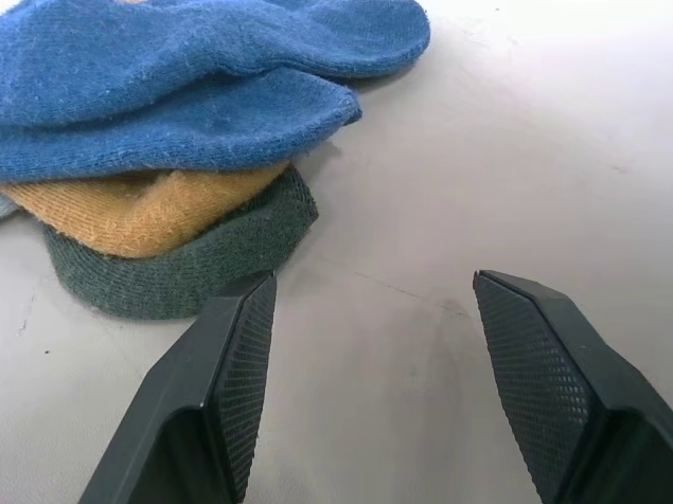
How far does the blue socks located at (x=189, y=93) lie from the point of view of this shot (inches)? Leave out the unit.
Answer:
4.9
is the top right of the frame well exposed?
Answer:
No, it's very bright and close to washed out.
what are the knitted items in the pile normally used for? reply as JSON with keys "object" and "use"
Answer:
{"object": "socks", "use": "worn on the feet to keep them warm and comfortable"}
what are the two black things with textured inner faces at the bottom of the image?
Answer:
the gripper's fingers
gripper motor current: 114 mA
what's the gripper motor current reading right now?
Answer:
The gripper motor current is 114 mA.
